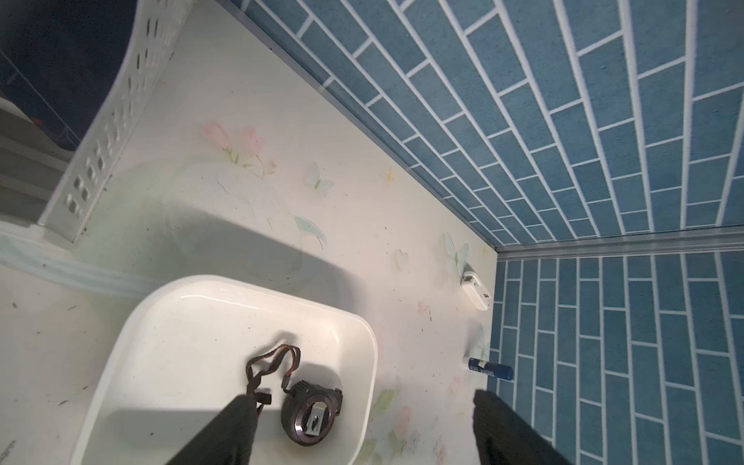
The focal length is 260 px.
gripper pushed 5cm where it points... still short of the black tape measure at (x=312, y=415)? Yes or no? yes
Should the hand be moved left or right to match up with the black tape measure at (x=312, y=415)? left
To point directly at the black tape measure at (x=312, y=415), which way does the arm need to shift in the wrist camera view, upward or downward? down
